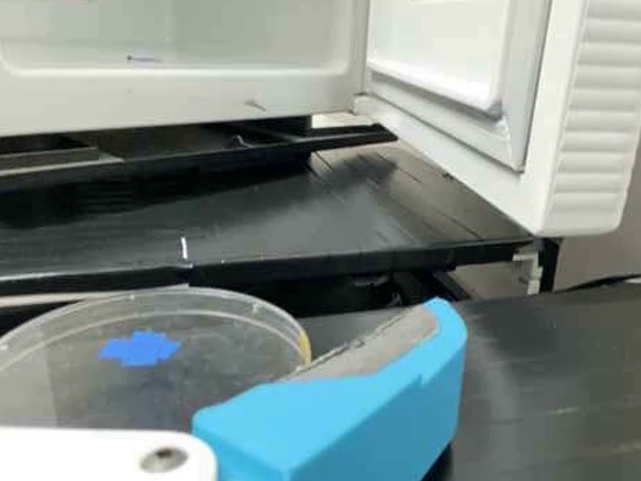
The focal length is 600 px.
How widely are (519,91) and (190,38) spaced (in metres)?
0.488

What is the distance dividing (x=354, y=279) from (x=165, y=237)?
10.0 centimetres

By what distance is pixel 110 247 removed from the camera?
0.306m

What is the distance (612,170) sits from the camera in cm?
22.0

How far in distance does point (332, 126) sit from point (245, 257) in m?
0.258

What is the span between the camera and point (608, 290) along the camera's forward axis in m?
0.252

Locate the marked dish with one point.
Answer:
(56, 356)

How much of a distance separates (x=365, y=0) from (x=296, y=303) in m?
0.292

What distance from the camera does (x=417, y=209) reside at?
0.369 metres

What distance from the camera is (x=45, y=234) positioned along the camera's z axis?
12.54 inches

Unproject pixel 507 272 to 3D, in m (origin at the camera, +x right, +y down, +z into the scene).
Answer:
(0.111, 0.019, 0.353)

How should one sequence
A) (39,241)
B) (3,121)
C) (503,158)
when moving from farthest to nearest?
(3,121) > (39,241) > (503,158)

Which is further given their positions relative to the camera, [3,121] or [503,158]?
[3,121]

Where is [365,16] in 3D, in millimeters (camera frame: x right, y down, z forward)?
(37, -182, 491)

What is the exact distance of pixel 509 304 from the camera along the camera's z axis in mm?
240

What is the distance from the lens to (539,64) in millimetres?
224

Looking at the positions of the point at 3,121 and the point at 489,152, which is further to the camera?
the point at 3,121

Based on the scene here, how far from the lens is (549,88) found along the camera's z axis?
8.56 inches
